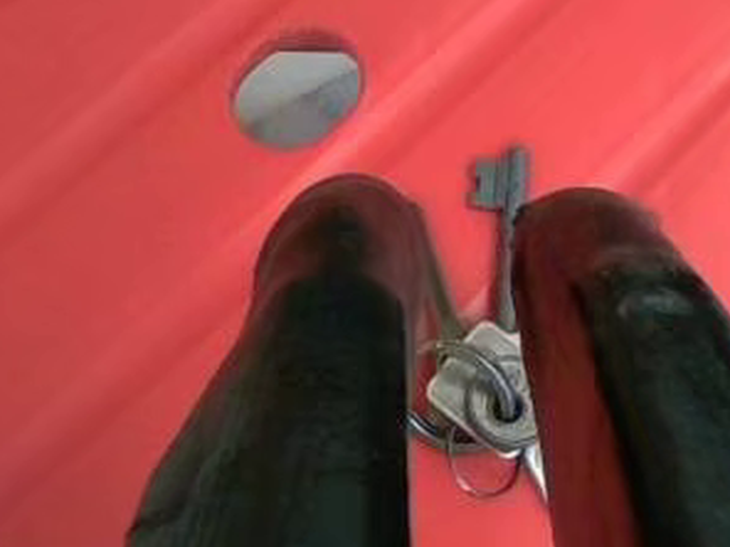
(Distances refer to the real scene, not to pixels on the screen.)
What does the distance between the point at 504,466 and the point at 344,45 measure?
0.355ft

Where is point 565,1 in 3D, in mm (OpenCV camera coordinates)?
(51, -69, 246)

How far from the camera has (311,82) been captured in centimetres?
24.6

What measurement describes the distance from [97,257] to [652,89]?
0.459ft

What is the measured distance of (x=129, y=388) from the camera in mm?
234

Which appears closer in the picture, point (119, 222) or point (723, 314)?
point (723, 314)

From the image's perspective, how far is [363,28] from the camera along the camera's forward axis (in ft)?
0.811

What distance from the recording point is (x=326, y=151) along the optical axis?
0.241m

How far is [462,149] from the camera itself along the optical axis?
0.240 meters

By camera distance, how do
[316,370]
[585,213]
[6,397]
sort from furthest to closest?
[6,397] → [585,213] → [316,370]

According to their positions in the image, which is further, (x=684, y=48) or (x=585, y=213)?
(x=684, y=48)

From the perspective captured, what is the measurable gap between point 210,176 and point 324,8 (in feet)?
0.169

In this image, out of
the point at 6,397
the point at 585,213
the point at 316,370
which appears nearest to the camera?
the point at 316,370

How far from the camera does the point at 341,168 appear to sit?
0.785 feet

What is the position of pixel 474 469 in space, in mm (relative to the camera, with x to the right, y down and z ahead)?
(24, 43, 224)

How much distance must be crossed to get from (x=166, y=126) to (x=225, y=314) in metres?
0.049

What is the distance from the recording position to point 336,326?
0.224ft

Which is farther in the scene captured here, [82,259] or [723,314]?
[82,259]

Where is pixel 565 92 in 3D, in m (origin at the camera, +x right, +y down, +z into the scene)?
(0.049, -0.045, 0.241)

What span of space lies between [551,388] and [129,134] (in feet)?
0.609

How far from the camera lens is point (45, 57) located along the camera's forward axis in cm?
25.1

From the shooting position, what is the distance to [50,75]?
0.819 ft
